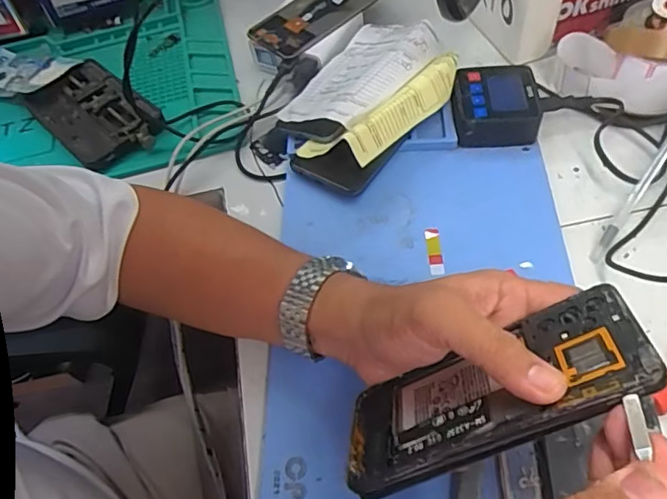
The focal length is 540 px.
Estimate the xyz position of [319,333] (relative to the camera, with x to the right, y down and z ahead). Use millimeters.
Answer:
(-8, 52, 336)

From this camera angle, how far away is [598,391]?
234 millimetres

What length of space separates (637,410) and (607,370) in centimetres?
2.1

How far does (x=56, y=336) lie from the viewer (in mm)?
554

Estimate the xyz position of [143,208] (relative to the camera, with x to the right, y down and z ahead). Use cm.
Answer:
(-14.1, -3.1, 40.6)

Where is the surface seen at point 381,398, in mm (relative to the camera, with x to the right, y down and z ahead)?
(29, 89, 323)

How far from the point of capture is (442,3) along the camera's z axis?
425mm

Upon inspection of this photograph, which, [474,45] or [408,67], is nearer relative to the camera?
[408,67]

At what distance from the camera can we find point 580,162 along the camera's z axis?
46.4cm

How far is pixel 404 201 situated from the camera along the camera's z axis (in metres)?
0.451

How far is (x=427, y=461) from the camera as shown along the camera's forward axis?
261 millimetres

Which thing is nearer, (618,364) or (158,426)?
(618,364)

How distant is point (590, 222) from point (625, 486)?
277mm

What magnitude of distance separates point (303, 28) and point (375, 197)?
8.14 inches

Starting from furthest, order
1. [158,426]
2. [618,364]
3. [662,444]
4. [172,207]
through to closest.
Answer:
[158,426] > [172,207] > [618,364] > [662,444]

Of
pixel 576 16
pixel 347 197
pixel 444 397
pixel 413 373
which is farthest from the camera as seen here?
pixel 576 16

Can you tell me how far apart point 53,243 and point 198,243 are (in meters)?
0.092

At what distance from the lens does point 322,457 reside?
0.350 meters

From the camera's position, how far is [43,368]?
1242 millimetres

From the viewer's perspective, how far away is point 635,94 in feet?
1.501

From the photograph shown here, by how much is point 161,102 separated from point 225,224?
0.798 feet

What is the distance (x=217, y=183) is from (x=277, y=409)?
222mm

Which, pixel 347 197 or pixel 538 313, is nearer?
pixel 538 313
